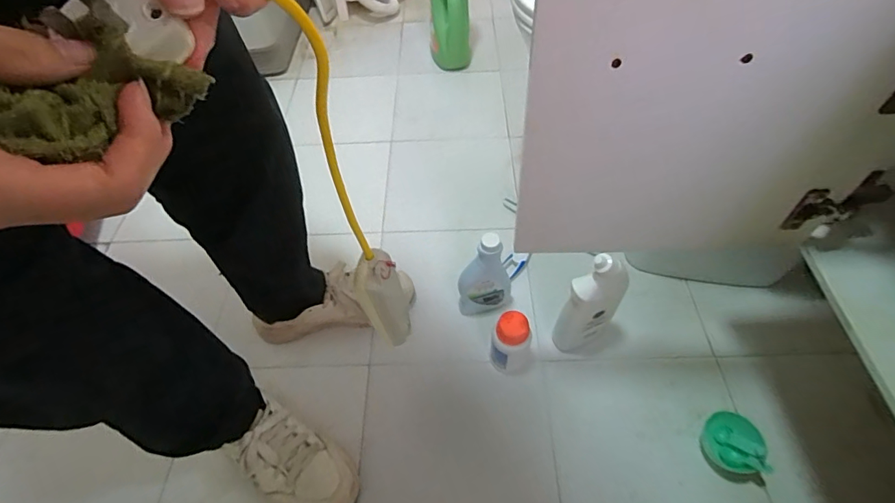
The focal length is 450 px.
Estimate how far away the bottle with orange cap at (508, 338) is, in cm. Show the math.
Endpoints: (510, 310), (510, 374)
True size ≈ 10.6 cm
Apparent size = 374 - 310 = 64 px
Depth = focal length * true size / apparent size = 450 * 10.6 / 64 = 74.5 cm
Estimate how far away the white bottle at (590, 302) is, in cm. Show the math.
Endpoints: (614, 258), (564, 352)
True size ≈ 16.8 cm
Apparent size = sqrt((614 - 564)^2 + (352 - 258)^2) = 106 px
Depth = focal length * true size / apparent size = 450 * 16.8 / 106 = 71.3 cm
